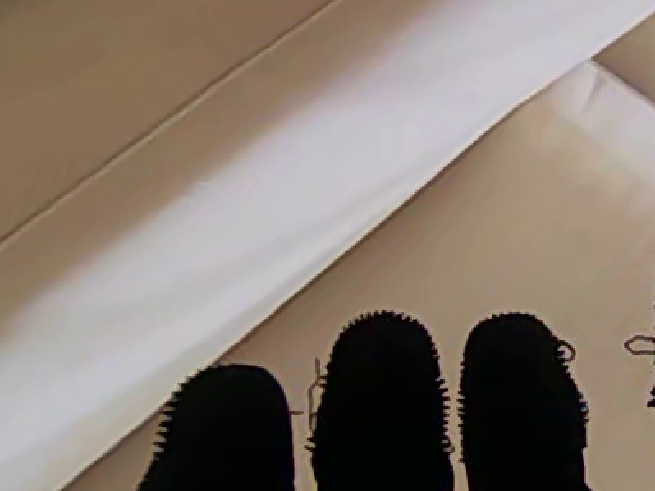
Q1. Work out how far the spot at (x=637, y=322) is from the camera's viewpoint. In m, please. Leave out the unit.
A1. 0.368

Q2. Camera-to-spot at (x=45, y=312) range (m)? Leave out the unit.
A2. 0.342

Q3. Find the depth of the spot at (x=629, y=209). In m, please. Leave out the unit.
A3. 0.384

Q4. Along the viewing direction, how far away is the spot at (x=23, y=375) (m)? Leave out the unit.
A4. 0.335

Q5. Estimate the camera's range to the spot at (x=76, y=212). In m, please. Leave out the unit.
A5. 0.357

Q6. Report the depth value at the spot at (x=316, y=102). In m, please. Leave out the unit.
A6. 0.381

